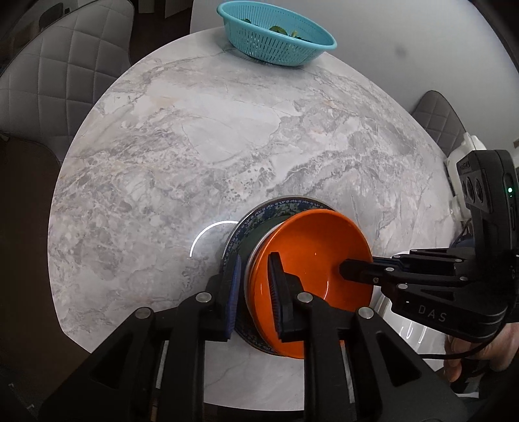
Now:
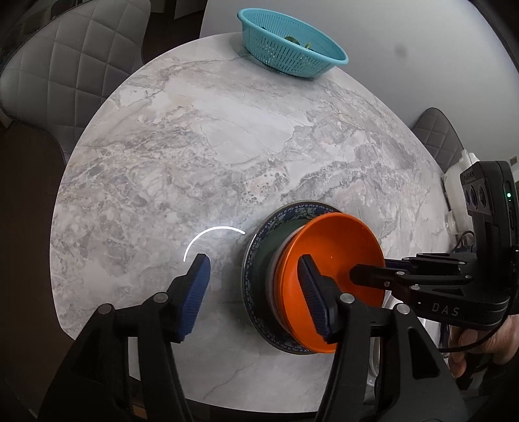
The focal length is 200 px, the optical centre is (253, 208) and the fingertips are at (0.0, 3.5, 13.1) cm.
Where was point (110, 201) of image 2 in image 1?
[98, 208]
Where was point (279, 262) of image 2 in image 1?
[254, 261]
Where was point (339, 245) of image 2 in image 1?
[323, 241]
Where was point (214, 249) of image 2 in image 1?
[197, 250]
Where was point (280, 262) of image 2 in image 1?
[255, 261]
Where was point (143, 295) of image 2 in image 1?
[133, 297]
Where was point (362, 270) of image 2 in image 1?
[352, 265]
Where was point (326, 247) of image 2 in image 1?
[309, 243]
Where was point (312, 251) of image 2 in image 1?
[294, 248]
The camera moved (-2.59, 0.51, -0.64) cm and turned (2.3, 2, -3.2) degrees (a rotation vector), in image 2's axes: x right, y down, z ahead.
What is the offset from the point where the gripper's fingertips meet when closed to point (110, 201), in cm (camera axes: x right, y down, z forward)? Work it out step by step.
Same point in image 1: (98, 208)
Lens distortion: too large to triangulate
Depth by eye ≈ 17.7 cm
Right of the camera ≈ -15.5 cm
Down from the camera ≈ -0.8 cm
From the fingertips = (right, down, depth) − fingertips = (-15.5, -0.8, 17.7) − (0.0, 3.5, 13.1) = (-15.5, -4.3, 4.6) cm
Between the fingers? no
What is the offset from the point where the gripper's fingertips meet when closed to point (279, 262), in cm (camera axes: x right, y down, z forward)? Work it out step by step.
Same point in image 1: (254, 261)
Lens distortion: small
With the camera's turn undone = (254, 261) rotated by (-2.3, -2, 3.2) degrees = (244, 270)
Shift in x = 244 − 279 = -35 px
Pixels from centre = 244 − 253 = -9 px
Depth = (focal length × move right − pixels from centre × move ahead) ÷ shift = (200 × (-2.59) − (-9) × (-0.64)) ÷ (-35) = (-518 − 5.76) ÷ (-35) = -523.76 ÷ (-35) = 15.0 cm
Right of the camera ≈ 2.0 cm
Down from the camera ≈ 4.2 cm
From the fingertips = (right, down, depth) − fingertips = (2.0, 4.2, 15.0) − (0.0, 3.5, 13.1) = (2.0, 0.7, 1.9) cm
Between the fingers? no
